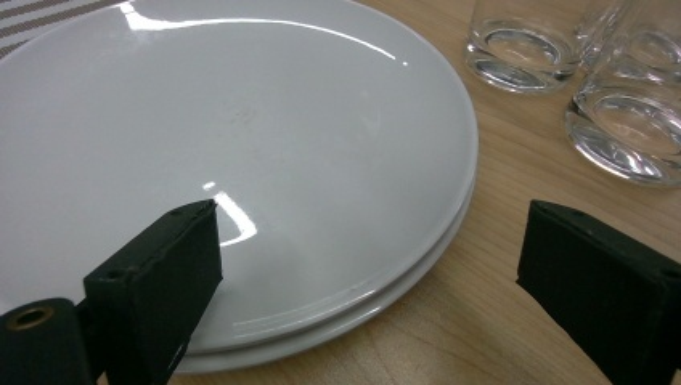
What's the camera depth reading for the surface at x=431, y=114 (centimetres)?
15.5

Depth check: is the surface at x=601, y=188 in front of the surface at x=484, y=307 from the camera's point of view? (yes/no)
No.

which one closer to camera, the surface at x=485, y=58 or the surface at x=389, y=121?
surface at x=389, y=121

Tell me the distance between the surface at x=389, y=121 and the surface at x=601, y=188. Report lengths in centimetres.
10.0

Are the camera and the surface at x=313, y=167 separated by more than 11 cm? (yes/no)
Yes.

